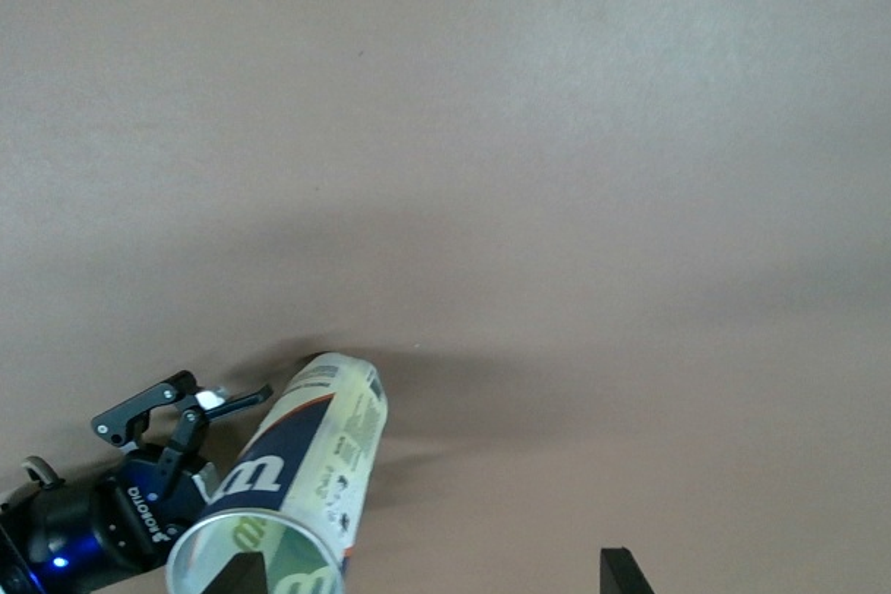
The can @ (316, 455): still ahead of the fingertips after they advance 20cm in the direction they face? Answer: no
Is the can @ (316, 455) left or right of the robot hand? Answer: left
